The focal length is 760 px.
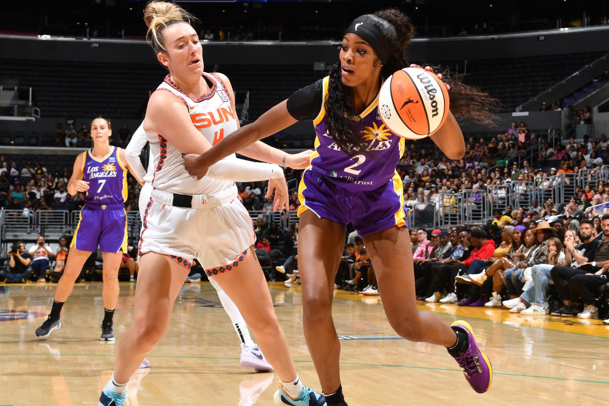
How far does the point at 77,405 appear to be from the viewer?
451 cm

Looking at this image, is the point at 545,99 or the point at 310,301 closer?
the point at 310,301

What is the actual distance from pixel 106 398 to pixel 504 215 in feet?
44.0

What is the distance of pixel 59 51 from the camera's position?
33.1 meters

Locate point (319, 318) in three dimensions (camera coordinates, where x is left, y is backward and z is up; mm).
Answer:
(-69, -3446, -521)

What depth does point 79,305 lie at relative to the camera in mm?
11832

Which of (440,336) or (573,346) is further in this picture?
(573,346)

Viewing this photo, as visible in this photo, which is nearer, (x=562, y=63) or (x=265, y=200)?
(x=265, y=200)

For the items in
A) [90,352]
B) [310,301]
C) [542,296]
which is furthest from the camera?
[542,296]

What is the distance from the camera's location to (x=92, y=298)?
13.2m

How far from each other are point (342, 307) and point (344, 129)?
8.67m

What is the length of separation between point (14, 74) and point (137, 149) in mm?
28618

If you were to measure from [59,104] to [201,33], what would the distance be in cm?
712

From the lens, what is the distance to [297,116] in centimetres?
346

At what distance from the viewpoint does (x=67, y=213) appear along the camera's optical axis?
21471 mm

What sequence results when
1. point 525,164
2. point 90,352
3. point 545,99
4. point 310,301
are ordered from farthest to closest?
point 545,99 → point 525,164 → point 90,352 → point 310,301

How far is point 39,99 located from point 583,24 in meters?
22.8

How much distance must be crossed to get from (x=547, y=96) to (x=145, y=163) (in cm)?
1527

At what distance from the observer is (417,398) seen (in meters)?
4.55

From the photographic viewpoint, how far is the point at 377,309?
11403 millimetres

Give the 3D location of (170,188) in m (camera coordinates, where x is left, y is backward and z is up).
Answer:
(0.67, -3.84, 0.07)

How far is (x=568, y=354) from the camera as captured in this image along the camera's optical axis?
21.7 feet

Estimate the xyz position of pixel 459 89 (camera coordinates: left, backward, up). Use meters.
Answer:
(-0.68, -3.33, 0.50)
